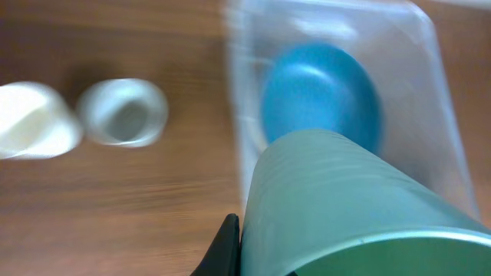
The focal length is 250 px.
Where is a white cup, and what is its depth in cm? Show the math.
Location: (123, 107)
Edges: (78, 113), (167, 113)
Span in pixels = 167 - 78 = 89 px
True span ≈ 11.9 cm
Depth = focal length × true span / span in pixels = 250 × 11.9 / 89 = 33.4 cm
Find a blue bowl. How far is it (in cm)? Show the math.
Location: (319, 96)
Edges: (266, 89), (377, 101)
Span in pixels = √((377 - 266)² + (101 - 89)²) = 112 px
True span ≈ 17.1 cm
Depth = focal length × true span / span in pixels = 250 × 17.1 / 112 = 38.2 cm
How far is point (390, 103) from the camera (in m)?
0.470
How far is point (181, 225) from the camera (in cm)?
34.3
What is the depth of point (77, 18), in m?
0.368
